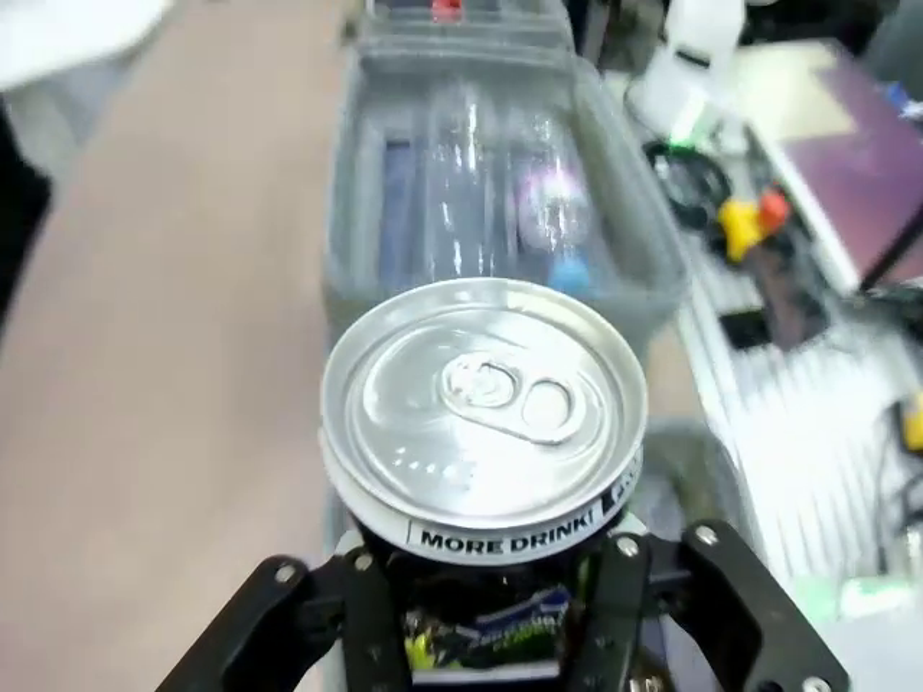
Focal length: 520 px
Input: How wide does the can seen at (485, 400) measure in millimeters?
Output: ~63mm.
